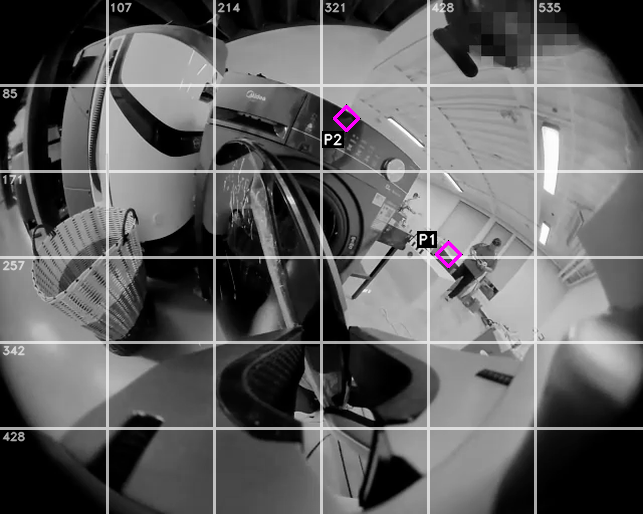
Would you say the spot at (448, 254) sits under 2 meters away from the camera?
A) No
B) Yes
A
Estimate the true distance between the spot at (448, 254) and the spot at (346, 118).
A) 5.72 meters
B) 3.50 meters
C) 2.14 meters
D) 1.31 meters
A
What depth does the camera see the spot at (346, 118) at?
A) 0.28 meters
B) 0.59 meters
A
